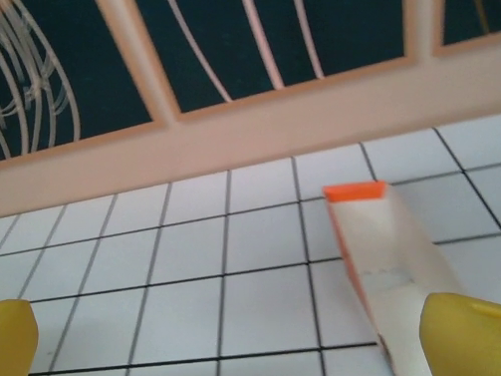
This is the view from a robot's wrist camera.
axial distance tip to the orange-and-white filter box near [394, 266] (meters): 0.241
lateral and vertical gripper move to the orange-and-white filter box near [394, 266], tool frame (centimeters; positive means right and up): 17.5, -18.5
